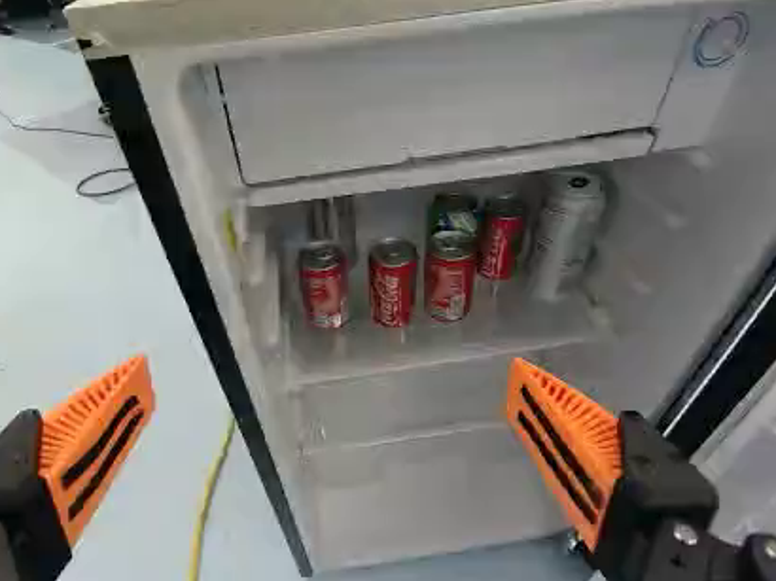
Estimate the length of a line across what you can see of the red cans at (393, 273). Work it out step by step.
Physical size ≈ 10.4 cm
Opposite edges: (393, 239), (393, 326)
Size in the image = 326 - 239 = 87 px
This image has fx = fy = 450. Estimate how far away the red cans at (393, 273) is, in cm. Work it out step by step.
Distance = focal length × physical size / size in the image = 450 × 10.4 / 87 = 53.8 cm
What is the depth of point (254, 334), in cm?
37.1
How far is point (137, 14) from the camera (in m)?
0.201
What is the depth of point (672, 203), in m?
0.405
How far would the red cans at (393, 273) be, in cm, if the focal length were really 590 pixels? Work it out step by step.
Distance = focal length × physical size / size in the image = 590 × 10.4 / 87 = 70.5 cm
